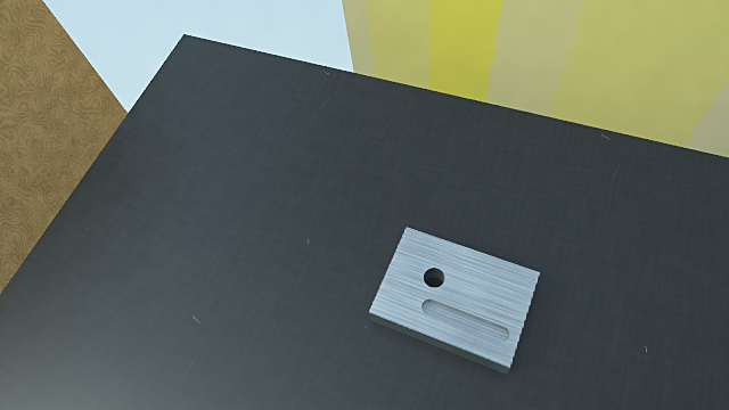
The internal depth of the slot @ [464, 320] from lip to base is 0.006m.
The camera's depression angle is 61 deg.
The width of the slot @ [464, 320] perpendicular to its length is 0.011m.
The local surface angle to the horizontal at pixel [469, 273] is 0 deg.
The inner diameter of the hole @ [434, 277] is 0.014m.
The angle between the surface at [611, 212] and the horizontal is 0 deg.
